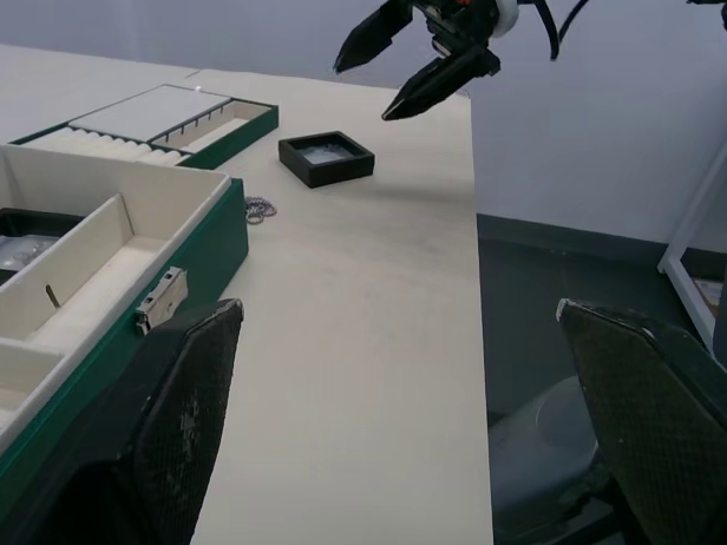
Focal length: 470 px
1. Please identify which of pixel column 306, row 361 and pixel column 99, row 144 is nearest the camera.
Pixel column 306, row 361 is closest.
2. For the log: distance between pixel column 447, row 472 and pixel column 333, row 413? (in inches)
2.3 inches or so.
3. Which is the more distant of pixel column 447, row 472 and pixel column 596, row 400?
Pixel column 447, row 472 is further away.
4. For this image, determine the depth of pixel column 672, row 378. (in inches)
2.7 inches, roughly.
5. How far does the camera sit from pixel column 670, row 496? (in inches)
It's 2.7 inches away.
